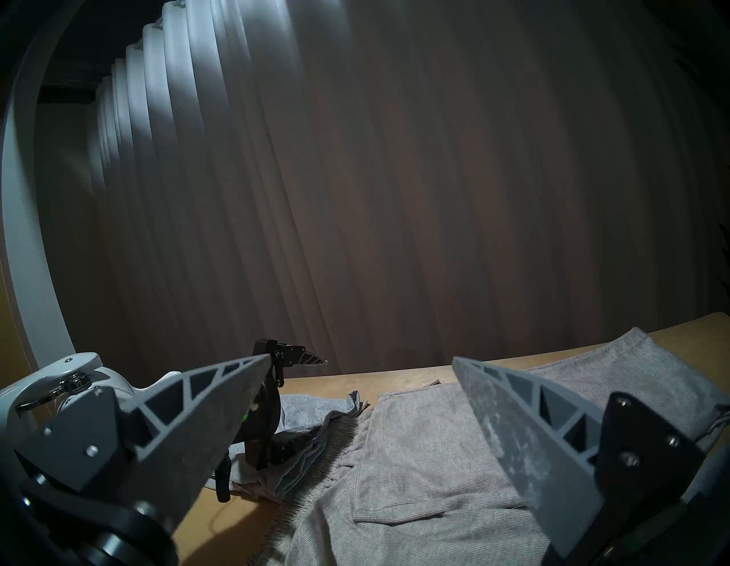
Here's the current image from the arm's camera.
Please tell me the depth of the spot at <216, 309> as seen from the camera. Answer in inches. Round it. -> about 57 inches
Please tell me the depth of the spot at <485, 343> as seen from the camera. Answer in inches. Round it. -> about 38 inches
Please tell me the depth of the spot at <627, 239> as seen from the camera. Answer in inches. Round it. -> about 28 inches
Please tell me the depth of the spot at <155, 91> as seen from the camera. Answer in inches. Round it. -> about 51 inches
Please tell me the depth of the spot at <212, 98> as seen from the camera. Answer in inches. Round it. -> about 46 inches
Please tell me the depth of the spot at <221, 360> as seen from the camera. Answer in inches. Round it. -> about 61 inches
distance from the spot at <627, 239> to the spot at <221, 360>? Answer in inches. Round it. -> about 75 inches
